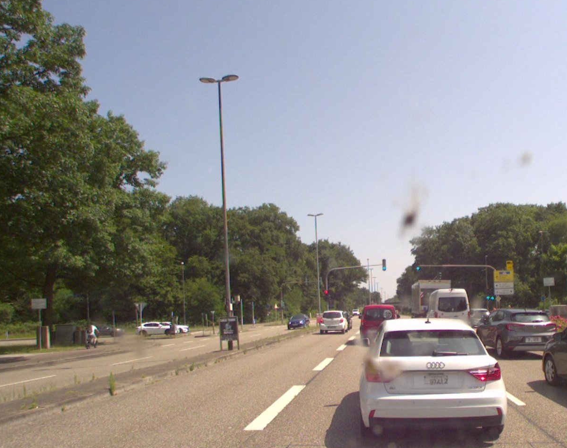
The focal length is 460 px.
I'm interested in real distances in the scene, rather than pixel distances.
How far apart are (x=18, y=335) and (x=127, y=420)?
253 feet

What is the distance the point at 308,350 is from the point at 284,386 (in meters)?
8.83

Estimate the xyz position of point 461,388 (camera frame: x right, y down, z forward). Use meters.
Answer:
(1.88, 1.69, 4.37)

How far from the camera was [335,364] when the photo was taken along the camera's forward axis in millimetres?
12367

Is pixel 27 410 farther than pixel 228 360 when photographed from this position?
No

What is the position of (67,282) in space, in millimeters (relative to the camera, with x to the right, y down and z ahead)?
(-15886, 4810, 39122)

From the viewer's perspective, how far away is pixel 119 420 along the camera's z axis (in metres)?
6.81

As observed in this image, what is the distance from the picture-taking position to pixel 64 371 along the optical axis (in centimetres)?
1716

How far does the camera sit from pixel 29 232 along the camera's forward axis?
21.5 m

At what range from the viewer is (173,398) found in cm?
825

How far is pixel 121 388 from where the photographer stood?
9.22 m

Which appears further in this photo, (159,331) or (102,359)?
(159,331)

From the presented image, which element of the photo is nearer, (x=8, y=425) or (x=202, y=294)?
(x=8, y=425)

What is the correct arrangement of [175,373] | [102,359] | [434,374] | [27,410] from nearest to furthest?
[434,374]
[27,410]
[175,373]
[102,359]

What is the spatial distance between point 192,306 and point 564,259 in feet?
184

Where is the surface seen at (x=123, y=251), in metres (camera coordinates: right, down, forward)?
(-12.17, 2.48, 40.07)

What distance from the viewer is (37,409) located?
7.30 metres

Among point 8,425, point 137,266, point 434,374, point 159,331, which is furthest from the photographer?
point 159,331

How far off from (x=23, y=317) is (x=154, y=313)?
1901cm

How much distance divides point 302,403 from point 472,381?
3.54 metres

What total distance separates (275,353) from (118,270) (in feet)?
73.5

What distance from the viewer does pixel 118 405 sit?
25.9ft

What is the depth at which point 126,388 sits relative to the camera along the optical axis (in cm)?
935
